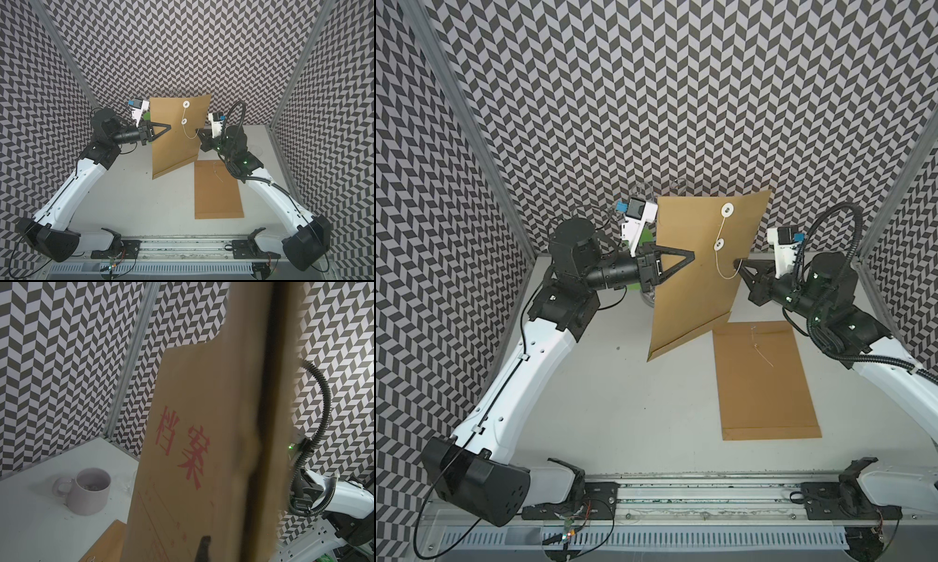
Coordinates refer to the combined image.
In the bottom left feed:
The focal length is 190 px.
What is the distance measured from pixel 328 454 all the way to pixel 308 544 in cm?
37.0

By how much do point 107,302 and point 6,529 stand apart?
0.588 metres

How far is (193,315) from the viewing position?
66.8 cm

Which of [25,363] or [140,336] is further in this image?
[140,336]

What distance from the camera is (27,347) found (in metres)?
0.451

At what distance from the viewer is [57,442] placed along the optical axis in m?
0.657

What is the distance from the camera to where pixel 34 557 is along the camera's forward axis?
42.2cm

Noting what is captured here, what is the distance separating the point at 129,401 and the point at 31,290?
447 millimetres

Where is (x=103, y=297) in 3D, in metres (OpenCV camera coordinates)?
(-0.224, -0.314, 0.548)

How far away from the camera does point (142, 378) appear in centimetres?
78.0

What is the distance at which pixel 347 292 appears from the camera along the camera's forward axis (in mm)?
526

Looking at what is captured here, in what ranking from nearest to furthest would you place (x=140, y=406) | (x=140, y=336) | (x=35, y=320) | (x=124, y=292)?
(x=35, y=320) < (x=124, y=292) < (x=140, y=336) < (x=140, y=406)

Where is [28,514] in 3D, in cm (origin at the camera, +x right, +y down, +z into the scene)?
(-39.1, 21.8, 48.4)

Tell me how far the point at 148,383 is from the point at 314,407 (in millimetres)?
621

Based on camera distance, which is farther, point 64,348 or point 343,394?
point 343,394

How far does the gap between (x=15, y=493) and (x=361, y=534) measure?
0.820m

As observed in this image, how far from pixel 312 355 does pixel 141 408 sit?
0.658m

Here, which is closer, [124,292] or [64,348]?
[64,348]

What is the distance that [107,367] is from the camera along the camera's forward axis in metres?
0.696

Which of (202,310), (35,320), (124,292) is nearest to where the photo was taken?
(35,320)

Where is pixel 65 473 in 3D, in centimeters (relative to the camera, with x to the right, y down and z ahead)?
(-38.2, 15.6, 61.6)

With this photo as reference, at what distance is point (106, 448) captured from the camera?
78.1cm

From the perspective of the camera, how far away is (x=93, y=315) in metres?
0.549
